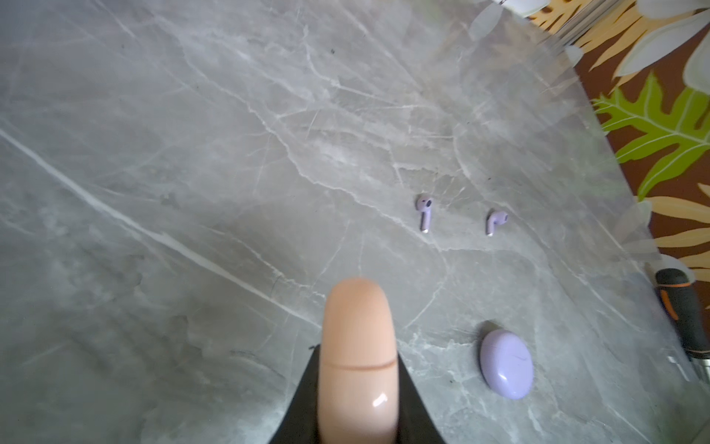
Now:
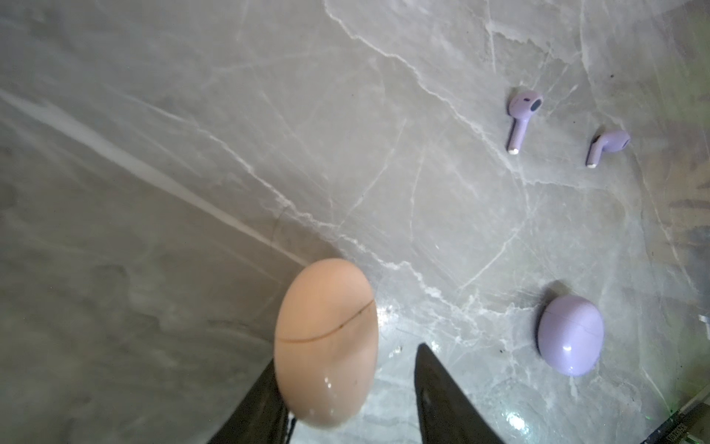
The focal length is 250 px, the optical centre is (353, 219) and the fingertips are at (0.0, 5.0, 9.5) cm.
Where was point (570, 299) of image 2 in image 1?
[498, 332]
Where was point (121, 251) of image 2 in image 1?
[186, 307]
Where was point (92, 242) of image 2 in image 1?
[172, 302]
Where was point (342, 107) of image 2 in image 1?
[310, 218]
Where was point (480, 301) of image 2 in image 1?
[423, 338]
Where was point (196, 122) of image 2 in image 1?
[231, 234]
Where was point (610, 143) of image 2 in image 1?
[497, 219]
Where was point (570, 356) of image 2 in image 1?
[508, 381]
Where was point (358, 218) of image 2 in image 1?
[324, 280]
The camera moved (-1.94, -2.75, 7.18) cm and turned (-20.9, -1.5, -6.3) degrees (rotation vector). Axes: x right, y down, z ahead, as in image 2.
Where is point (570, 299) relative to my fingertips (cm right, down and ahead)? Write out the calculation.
Match in image 1: (498, 332)
Lens distortion: small
Corrected for the turn = (498, 332) rotated by (20.9, 1.5, 6.3) degrees = (485, 249)
Disparity in x = 485 − 570 = -85 px
Pixels from centre = 485 − 353 = 132 px
Depth = (focal length × move right − pixels from centre × move ahead) ÷ disparity = (250 × (-1.94) − 132 × 7.18) ÷ (-85) = (-485 − 947.76) ÷ (-85) = -1432.76 ÷ (-85) = 16.9 cm
Right of the camera ≈ 14.8 cm
Down from the camera ≈ 5.0 cm
Offset = (right, down, depth) − fingertips = (14.8, 5.0, 16.9) − (0.0, 5.0, 9.5) = (14.8, 0.0, 7.4) cm
Between the fingers? no
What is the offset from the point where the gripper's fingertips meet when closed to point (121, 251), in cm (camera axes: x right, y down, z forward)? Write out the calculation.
Match in image 1: (186, 307)
Lens distortion: small
Corrected for the turn = (186, 307) rotated by (20.9, 1.5, 6.3) degrees = (199, 195)
Disparity in x = 199 − 121 = 78 px
Pixels from centre = 199 − 353 = -154 px
Depth = (focal length × move right − pixels from centre × move ahead) ÷ disparity = (250 × (-1.94) − (-154) × 7.18) ÷ 78 = (-485 − (-1105.72)) ÷ 78 = 620.72 ÷ 78 = 8.0 cm
Right of the camera = (x − centre x) × depth ÷ focal length = (121 − 353) × 8.0 ÷ 250 = -7.4 cm
Down from the camera = (y − centre y) × depth ÷ focal length = (251 − 219) × 8.0 ÷ 250 = 1.0 cm
Offset = (right, down, depth) − fingertips = (-7.4, 1.0, 8.0) − (0.0, 5.0, 9.5) = (-7.4, -4.0, -1.5) cm
Between the fingers? no
